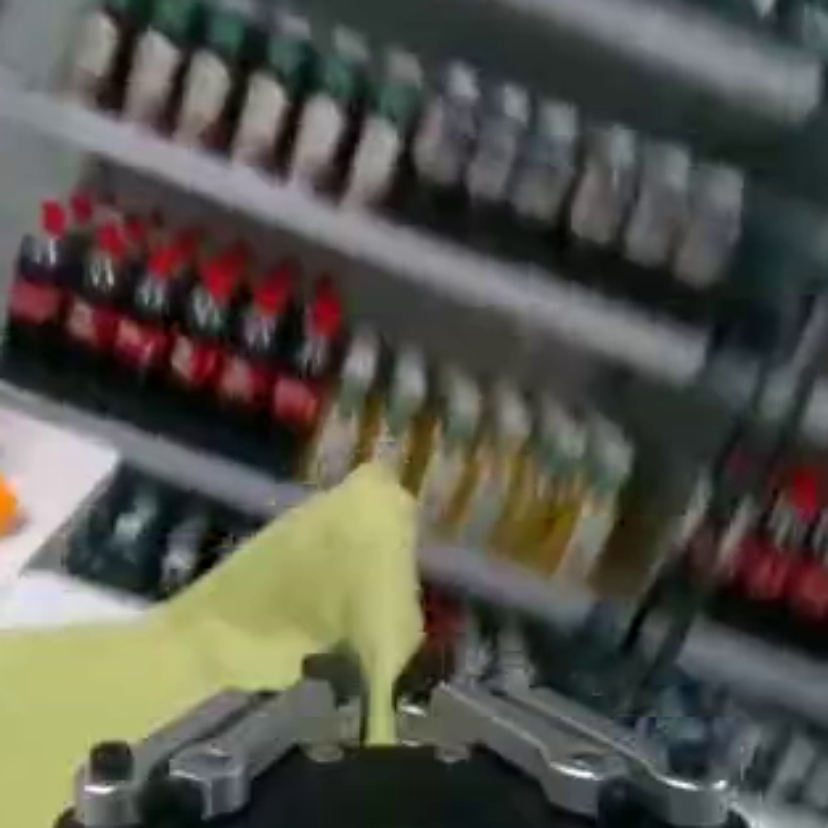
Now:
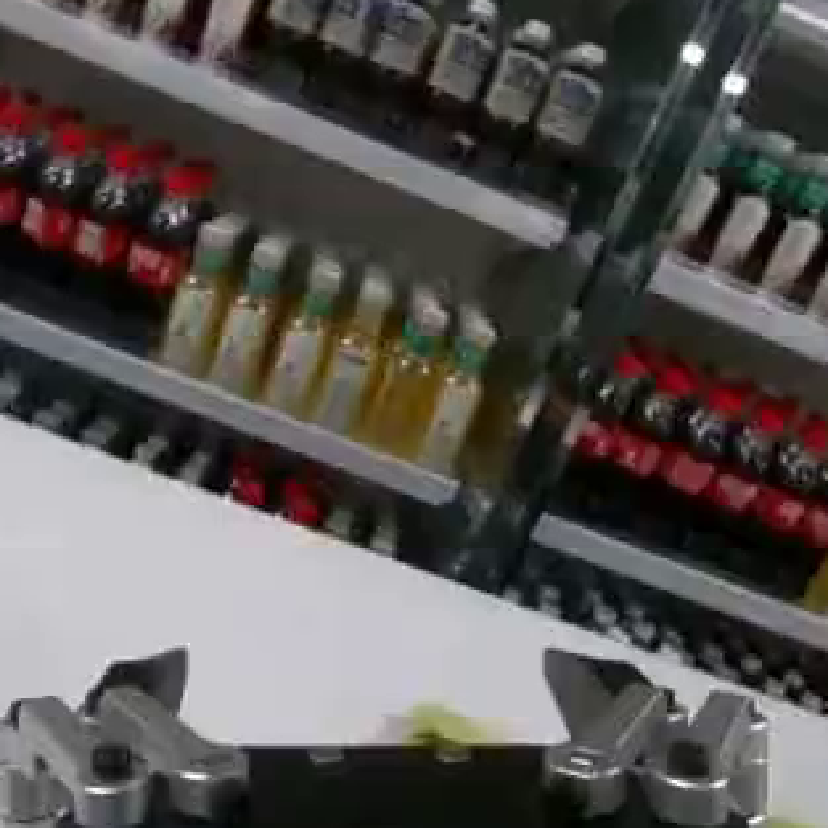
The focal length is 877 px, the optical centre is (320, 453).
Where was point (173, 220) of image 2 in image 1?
[317, 358]
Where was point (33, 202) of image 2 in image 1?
[181, 342]
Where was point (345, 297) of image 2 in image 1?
[484, 425]
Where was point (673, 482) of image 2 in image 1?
[804, 597]
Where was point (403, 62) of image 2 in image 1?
[543, 210]
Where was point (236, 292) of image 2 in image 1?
[377, 422]
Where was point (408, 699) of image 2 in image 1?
out of view
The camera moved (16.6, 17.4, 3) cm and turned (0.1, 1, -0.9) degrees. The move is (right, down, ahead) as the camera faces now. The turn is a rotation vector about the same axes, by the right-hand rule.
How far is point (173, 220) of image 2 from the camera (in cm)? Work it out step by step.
In image 1: (317, 358)
Lens distortion: small
Corrected for the turn = (317, 358) rotated by (-0.1, -1, 0.9) degrees = (303, 359)
Shift in y = 359 - 220 = 139 px
Pixels from centre = 359 - 453 = -94 px
Depth = (focal length * move down - pixels from centre * move ahead) / shift = (877 * 17.4 - (-94) * 3) / 139 = (15259.8 - (-282)) / 139 = 15541.8 / 139 = 111.8 cm
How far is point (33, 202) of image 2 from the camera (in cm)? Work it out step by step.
In image 1: (181, 342)
Lens distortion: small
Corrected for the turn = (181, 342) rotated by (-0.1, -1, 0.9) degrees = (167, 341)
Shift in y = 341 - 202 = 139 px
Pixels from centre = 341 - 453 = -112 px
Depth = (focal length * move down - pixels from centre * move ahead) / shift = (877 * 17.4 - (-112) * 3) / 139 = (15259.8 - (-336)) / 139 = 15595.8 / 139 = 112.2 cm
